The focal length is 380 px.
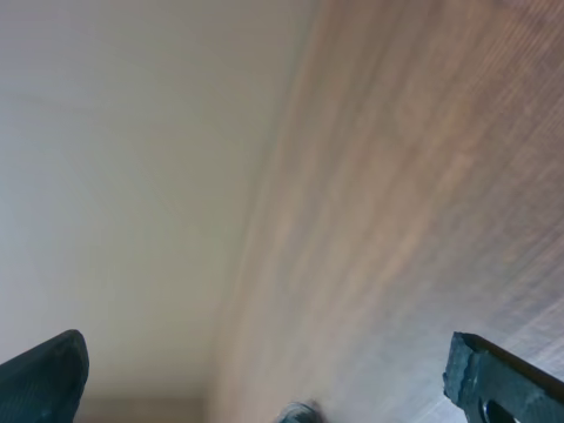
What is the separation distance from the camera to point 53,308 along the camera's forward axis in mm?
794

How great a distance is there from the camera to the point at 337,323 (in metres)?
0.35

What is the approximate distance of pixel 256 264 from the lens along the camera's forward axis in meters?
0.64

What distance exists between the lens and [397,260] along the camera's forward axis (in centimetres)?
27.7

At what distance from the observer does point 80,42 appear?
0.50 m

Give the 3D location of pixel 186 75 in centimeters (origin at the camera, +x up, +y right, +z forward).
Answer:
(19.8, -14.0, 55.1)

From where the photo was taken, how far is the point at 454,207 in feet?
0.76

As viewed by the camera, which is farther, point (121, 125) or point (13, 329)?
point (13, 329)

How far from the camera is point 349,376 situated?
12.45 inches

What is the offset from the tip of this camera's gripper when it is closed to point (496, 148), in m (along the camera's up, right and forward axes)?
(0.069, 0.118, 0.113)

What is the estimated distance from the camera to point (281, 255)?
20.66 inches

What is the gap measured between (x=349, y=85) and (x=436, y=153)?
16.9 cm

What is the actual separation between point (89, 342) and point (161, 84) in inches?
25.56

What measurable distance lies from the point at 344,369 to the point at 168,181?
0.45 metres

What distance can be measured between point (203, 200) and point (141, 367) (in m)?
0.54

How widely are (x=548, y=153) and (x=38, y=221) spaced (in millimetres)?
738

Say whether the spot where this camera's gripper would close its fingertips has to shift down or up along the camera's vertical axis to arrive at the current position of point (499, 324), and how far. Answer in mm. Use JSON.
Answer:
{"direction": "down", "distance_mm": 22}

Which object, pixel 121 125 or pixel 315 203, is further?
pixel 121 125

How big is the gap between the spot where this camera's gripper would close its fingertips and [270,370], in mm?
441

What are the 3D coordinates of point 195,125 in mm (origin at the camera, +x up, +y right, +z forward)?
(137, -137, 600)

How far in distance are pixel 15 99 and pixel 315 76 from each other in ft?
1.41

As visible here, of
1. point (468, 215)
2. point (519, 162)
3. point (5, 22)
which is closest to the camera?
point (519, 162)

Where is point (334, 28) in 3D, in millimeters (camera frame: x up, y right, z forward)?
(215, 61, 448)

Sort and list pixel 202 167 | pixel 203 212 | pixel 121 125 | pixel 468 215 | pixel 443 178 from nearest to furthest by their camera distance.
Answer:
1. pixel 468 215
2. pixel 443 178
3. pixel 121 125
4. pixel 202 167
5. pixel 203 212

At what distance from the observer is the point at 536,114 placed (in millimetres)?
188

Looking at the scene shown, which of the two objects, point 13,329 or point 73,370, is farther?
point 13,329

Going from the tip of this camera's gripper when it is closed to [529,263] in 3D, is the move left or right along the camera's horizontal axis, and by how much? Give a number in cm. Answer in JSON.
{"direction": "right", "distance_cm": 11.9}
